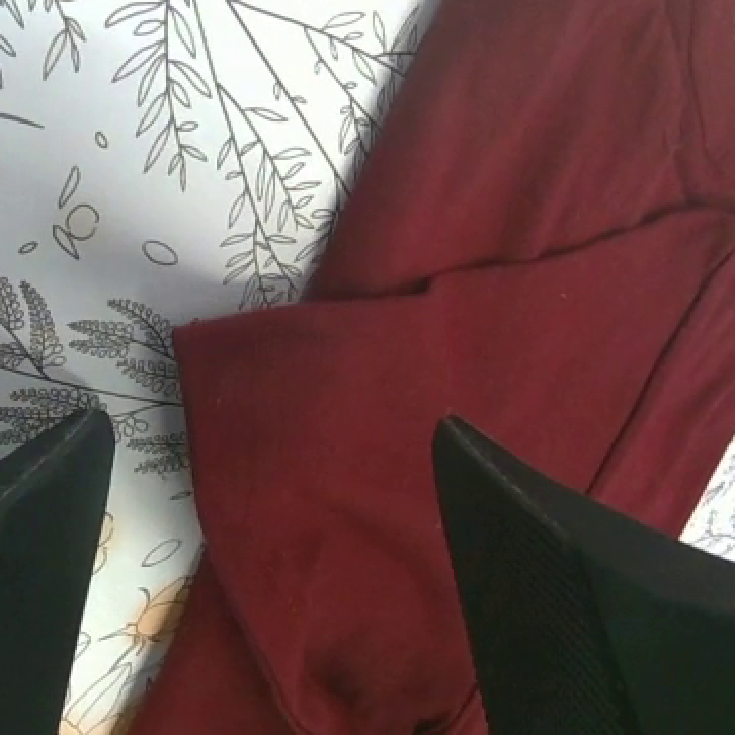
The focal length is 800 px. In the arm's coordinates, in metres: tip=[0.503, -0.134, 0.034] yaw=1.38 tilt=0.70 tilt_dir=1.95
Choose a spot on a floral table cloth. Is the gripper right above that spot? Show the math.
Floral table cloth: pixel (1, 108)
Spot straight below the gripper: (227, 396)
Error right in the image ≈ -0.033 m
Error up in the image ≈ 0.061 m
Image right, in the arm's axes = (cos(yaw), sin(yaw)) = (cos(1.38), sin(1.38)) = (0.190, 0.982)
Image up, in the arm's axes = (-sin(yaw), cos(yaw)) = (-0.982, 0.190)
Move = error right · image right + error up · image up = -0.033 · (0.190, 0.982) + 0.061 · (-0.982, 0.190) = (-0.066, -0.021) m
Goal = tip + move = (0.503, -0.134) + (-0.066, -0.021) = (0.437, -0.155) m
Length of the move = √((-0.066)² + (-0.021)²) = 0.069 m
Lined up (within 0.02 m)? 0.069 ≥ 0.02, so no
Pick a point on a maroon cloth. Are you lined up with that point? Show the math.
Maroon cloth: pixel (586, 250)
Spot straight below the gripper: (227, 396)
Error right in the image ≈ 0.104 m
Error up in the image ≈ 0.008 m
Image right, in the arm's axes = (cos(yaw), sin(yaw)) = (cos(1.38), sin(1.38)) = (0.190, 0.982)
Image up, in the arm's axes = (-sin(yaw), cos(yaw)) = (-0.982, 0.190)
Move = error right · image right + error up · image up = 0.104 · (0.190, 0.982) + 0.008 · (-0.982, 0.190) = (0.012, 0.104) m
Goal = tip + move = (0.503, -0.134) + (0.012, 0.104) = (0.515, -0.030) m
Length of the move = √(0.012² + 0.104²) = 0.105 m
Lined up (within 0.02 m)? 0.105 ≥ 0.02, so no
